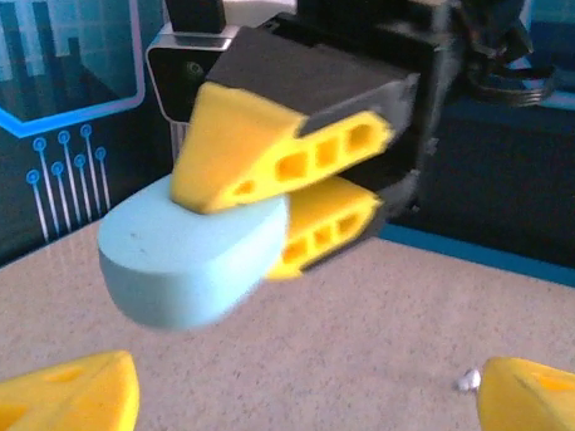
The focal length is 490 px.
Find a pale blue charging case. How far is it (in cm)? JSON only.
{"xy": [178, 267], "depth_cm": 11.4}
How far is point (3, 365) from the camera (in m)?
0.442
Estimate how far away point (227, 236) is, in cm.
12.3
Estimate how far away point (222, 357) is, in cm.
46.0
